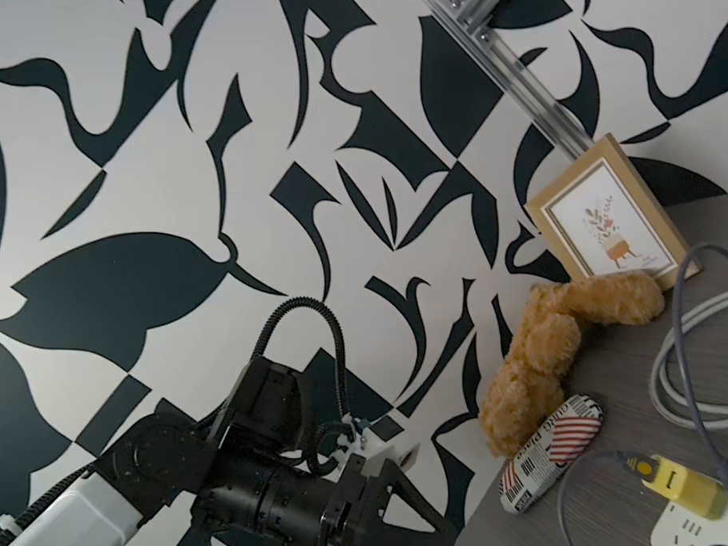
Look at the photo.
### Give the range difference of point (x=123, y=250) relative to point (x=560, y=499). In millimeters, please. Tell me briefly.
Looks like 141 mm.

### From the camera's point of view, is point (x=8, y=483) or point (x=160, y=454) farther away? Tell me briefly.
Farther: point (x=8, y=483)

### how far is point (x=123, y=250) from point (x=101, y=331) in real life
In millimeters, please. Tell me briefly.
Somewhere around 95 mm.

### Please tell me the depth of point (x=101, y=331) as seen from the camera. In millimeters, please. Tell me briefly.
Looks like 692 mm.

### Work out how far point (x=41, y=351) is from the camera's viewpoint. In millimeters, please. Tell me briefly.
Close to 679 mm.

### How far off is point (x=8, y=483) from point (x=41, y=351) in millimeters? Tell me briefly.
Estimated: 145 mm.

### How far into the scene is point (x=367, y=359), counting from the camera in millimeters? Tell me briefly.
758 mm or so.

